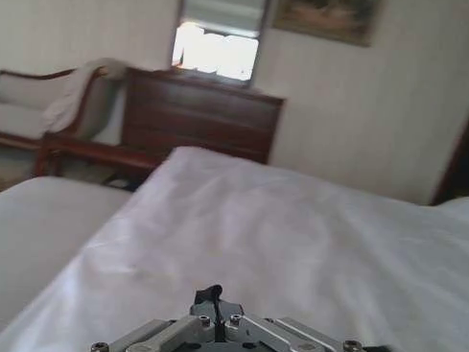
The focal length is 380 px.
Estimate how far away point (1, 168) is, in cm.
276.9
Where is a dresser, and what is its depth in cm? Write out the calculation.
Pixel: (175, 110)
Opposite edges: (126, 109), (276, 124)
Size in the image = √((276 - 126)² + (124 - 109)²) = 151 px
Physical size ≈ 111.1 cm
Depth = focal length × physical size / size in the image = 380 × 111.1 / 151 = 279.6 cm
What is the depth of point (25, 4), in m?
3.022
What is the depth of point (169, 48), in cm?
306.7
